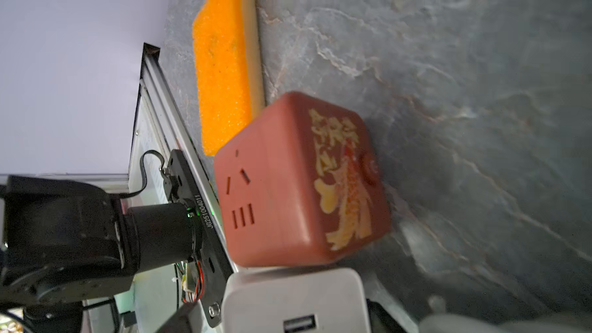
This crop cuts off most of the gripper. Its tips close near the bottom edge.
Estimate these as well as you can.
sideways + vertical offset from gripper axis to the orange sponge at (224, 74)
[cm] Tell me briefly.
The move is 4.0 cm left and 8.8 cm up.
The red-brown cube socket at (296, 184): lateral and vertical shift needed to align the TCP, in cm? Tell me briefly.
The move is 0.5 cm right and 5.9 cm up.
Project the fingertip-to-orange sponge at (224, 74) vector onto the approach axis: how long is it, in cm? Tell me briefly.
It's 11.7 cm.
